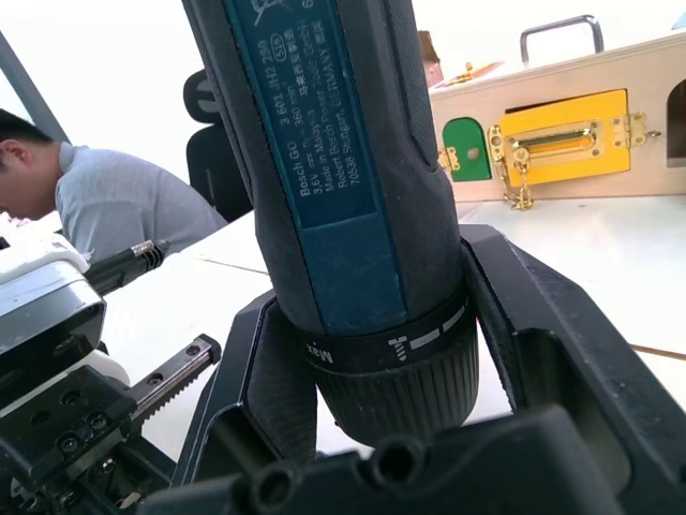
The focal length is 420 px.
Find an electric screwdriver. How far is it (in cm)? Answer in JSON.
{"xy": [317, 83], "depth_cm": 5.8}
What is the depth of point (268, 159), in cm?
6.2
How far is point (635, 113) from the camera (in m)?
0.320
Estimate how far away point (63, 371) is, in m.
0.129
